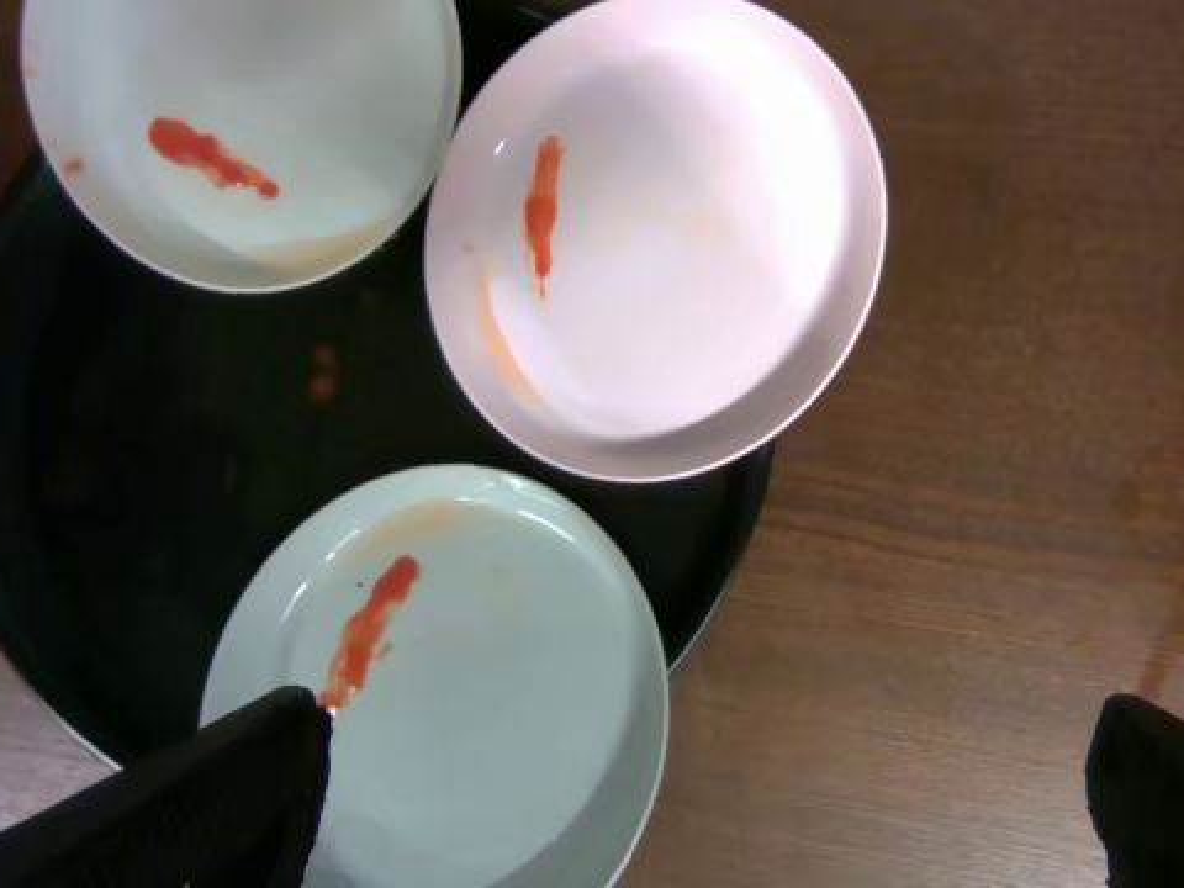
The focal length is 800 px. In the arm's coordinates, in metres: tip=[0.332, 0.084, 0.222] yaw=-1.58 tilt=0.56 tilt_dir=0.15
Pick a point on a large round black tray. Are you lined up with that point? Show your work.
Large round black tray: at (149, 445)
Spot straight below the gripper: (760, 599)
Gap right in the image ≈ -0.274 m
Gap up in the image ≈ 0.062 m
Image right, in the arm's axes = (cos(yaw), sin(yaw)) = (cos(-1.58), sin(-1.58)) = (-0.009, -1.000)
Image up, in the arm's axes = (-sin(yaw), cos(yaw)) = (1.000, -0.009)
Move = gap right × image right + gap up × image up = -0.274 × (-0.009, -1.000) + 0.062 × (1.000, -0.009) = (0.064, 0.273) m
Target = tip + move = (0.332, 0.084) + (0.064, 0.273) = (0.396, 0.357) m
Length of the move = √(0.064² + 0.273²) = 0.280 m
Lined up (within 0.02 m)? 0.280 ≥ 0.02, so no
